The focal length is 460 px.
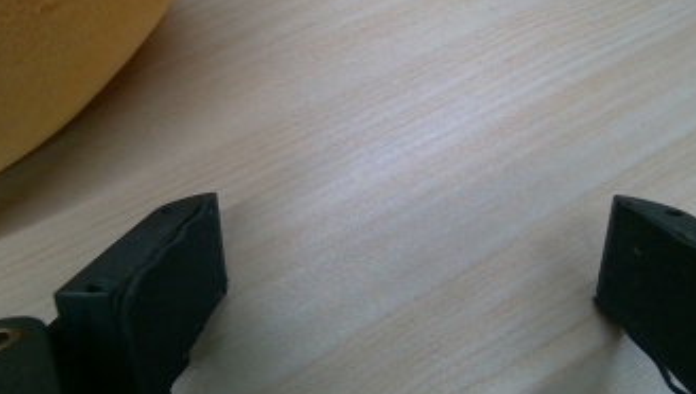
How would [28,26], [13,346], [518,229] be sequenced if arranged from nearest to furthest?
1. [13,346]
2. [28,26]
3. [518,229]

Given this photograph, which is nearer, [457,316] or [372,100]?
[457,316]

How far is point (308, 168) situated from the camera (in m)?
0.120

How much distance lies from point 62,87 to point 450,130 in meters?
0.091

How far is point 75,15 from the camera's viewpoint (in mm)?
89

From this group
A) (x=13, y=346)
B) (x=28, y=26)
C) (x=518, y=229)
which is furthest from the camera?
(x=518, y=229)

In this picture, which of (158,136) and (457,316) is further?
(158,136)

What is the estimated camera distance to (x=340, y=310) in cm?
10.3

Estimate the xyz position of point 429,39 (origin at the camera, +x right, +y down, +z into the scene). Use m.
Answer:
(0.025, -0.048, 0.137)

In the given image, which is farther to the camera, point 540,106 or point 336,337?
point 540,106

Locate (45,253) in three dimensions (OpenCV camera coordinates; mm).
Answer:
(-72, 13, 113)

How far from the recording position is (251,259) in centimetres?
11.0

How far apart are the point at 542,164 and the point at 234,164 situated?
80mm

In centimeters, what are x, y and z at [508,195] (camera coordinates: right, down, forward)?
(4.0, 0.0, 11.3)

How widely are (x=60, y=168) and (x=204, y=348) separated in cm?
6.4

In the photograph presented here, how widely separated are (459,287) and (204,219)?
58 millimetres

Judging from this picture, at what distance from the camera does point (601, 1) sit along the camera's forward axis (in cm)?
14.2

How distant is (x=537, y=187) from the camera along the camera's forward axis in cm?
11.4

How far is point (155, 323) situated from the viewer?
6.6cm

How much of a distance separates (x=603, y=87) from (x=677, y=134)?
2.3 cm

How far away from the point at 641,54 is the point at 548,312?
8.6 cm

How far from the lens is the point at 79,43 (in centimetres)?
9.4

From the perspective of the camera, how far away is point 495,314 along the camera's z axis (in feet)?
0.333
